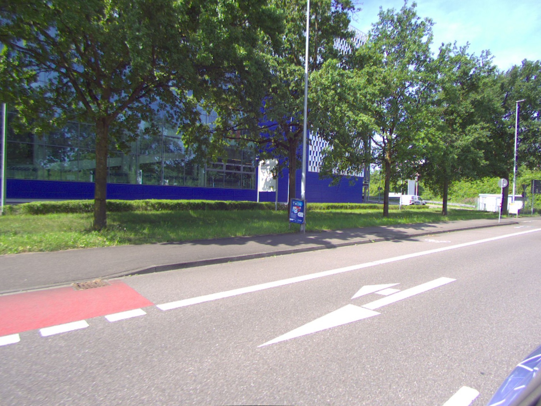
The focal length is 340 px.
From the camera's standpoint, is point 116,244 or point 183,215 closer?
point 116,244

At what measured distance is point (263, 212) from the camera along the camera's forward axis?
23108mm

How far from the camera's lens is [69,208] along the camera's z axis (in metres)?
17.1

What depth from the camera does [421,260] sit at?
28.1ft

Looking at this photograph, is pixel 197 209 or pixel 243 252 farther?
pixel 197 209

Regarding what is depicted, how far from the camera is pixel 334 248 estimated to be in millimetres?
10402

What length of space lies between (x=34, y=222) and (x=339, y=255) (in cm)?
1242

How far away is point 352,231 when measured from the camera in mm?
14074

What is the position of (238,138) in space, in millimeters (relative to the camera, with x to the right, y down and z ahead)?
(-1974, -3771, 20412)

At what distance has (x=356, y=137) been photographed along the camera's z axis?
80.4 ft

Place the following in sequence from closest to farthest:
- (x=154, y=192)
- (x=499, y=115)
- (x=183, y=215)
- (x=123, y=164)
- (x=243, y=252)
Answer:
1. (x=243, y=252)
2. (x=183, y=215)
3. (x=154, y=192)
4. (x=499, y=115)
5. (x=123, y=164)

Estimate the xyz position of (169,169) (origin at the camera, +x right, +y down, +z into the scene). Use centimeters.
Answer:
(-1649, -519, 5394)

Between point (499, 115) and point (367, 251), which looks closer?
point (367, 251)

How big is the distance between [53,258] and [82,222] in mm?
8076

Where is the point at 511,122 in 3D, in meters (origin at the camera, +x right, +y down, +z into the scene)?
(22.48, -7.22, 32.07)

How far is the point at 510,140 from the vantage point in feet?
116

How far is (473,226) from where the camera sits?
18996 millimetres

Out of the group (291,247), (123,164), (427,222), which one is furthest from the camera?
(123,164)

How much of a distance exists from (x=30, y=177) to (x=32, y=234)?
72.5 ft

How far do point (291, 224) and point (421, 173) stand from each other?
84.8ft

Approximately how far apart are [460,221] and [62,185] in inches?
1246

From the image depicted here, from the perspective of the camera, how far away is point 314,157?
5145cm

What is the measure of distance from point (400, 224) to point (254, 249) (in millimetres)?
11461
